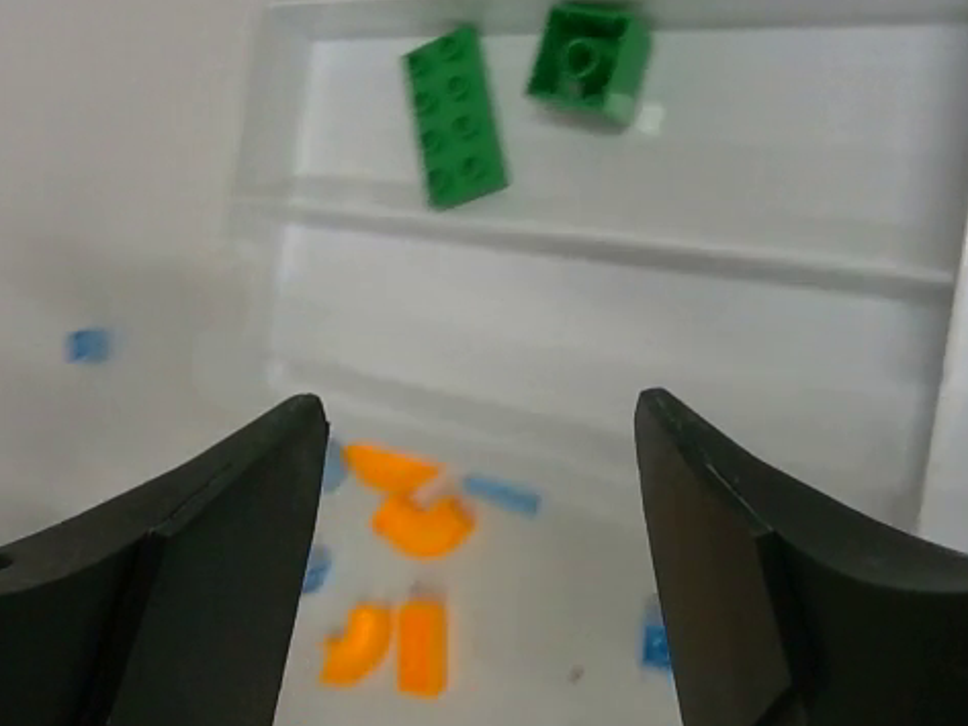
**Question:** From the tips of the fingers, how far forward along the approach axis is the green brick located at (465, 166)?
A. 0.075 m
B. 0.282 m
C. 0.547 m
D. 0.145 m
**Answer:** D.

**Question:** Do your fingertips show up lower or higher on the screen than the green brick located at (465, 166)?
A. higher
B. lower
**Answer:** B.

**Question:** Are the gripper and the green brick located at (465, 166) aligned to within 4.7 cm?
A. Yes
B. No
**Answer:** B.

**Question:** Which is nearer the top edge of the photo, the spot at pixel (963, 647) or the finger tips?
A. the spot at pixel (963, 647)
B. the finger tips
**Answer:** B.

